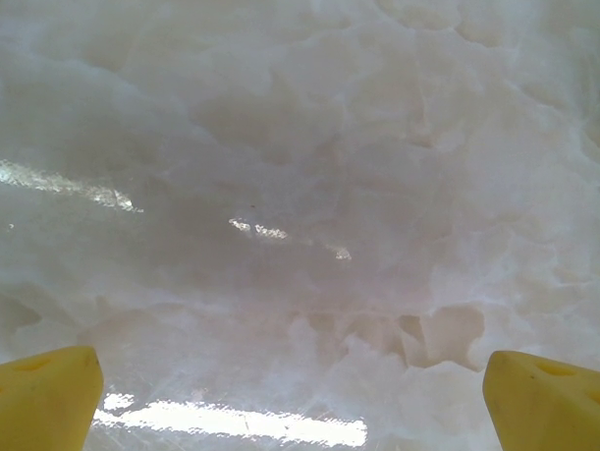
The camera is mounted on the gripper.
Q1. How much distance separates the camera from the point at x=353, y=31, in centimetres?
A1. About 13.4 cm.

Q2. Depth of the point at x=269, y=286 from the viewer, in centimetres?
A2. About 13.4 cm.

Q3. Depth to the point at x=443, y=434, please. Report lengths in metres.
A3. About 0.159 m.

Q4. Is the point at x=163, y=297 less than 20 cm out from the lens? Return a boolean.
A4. True

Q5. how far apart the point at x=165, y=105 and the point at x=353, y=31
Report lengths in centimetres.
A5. About 6.9 cm.

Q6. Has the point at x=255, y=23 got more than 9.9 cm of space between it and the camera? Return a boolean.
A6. True

